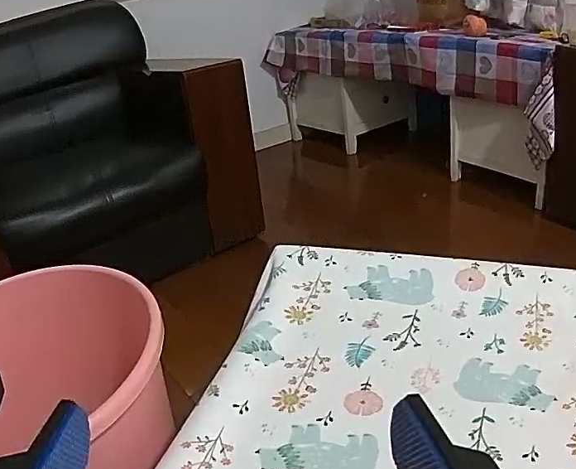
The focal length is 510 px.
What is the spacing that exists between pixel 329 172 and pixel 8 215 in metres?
1.25

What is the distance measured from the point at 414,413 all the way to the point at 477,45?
1.59m

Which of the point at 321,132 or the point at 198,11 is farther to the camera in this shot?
the point at 321,132

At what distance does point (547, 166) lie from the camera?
1.39 meters

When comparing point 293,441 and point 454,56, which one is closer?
point 293,441

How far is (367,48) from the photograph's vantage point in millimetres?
1811

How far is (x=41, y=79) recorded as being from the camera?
1448mm

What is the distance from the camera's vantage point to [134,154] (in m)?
1.32

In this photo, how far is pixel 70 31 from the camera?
4.946 feet

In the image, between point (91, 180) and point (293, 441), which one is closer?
point (293, 441)

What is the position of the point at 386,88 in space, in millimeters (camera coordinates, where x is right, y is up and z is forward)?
(438, 647, 2167)

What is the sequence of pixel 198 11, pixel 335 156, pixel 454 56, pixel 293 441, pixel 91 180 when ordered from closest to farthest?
pixel 293 441, pixel 91 180, pixel 454 56, pixel 198 11, pixel 335 156

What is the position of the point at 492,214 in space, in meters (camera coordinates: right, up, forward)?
(0.651, 0.072, 1.537)

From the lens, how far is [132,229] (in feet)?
4.11

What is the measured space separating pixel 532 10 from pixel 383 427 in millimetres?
1921

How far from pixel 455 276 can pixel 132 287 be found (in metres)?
0.25

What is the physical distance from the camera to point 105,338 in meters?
0.42

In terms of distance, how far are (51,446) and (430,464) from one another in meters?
0.08

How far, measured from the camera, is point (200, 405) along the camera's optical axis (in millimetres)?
301

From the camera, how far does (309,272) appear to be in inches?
16.58

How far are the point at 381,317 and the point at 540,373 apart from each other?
12.4 cm

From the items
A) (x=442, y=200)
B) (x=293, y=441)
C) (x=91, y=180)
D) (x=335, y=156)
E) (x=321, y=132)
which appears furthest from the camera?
(x=321, y=132)

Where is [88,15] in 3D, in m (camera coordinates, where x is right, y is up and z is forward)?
(-0.670, 0.773, 1.557)
